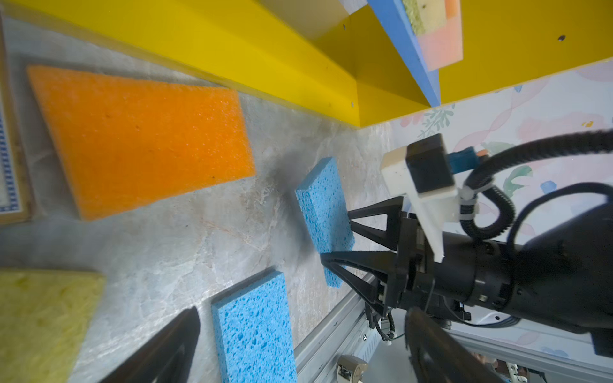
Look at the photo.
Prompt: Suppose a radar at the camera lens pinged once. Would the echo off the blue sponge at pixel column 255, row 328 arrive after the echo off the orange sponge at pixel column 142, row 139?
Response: yes

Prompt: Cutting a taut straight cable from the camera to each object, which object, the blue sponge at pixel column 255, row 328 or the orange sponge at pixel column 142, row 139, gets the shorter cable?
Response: the orange sponge

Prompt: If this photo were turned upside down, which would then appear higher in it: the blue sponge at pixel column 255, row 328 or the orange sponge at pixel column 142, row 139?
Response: the blue sponge

